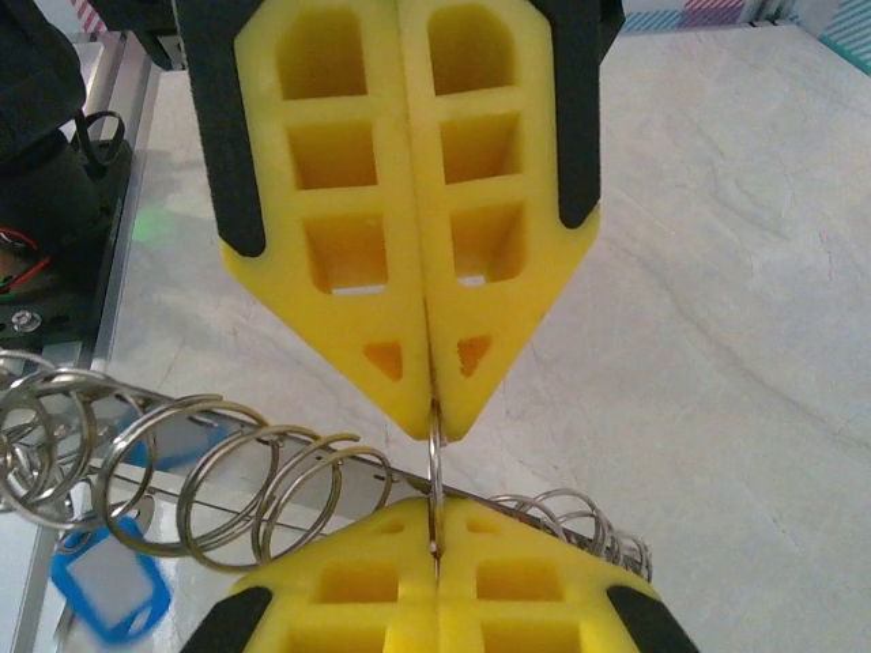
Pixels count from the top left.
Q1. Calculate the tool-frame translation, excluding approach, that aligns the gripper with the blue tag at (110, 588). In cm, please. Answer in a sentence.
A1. It's 14.3 centimetres to the left and 13.5 centimetres down in the gripper's frame.

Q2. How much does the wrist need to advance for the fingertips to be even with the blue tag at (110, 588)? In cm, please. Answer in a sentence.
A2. The remaining forward travel before the fingers are even with the blue tag at (110, 588) is 9.2 centimetres.

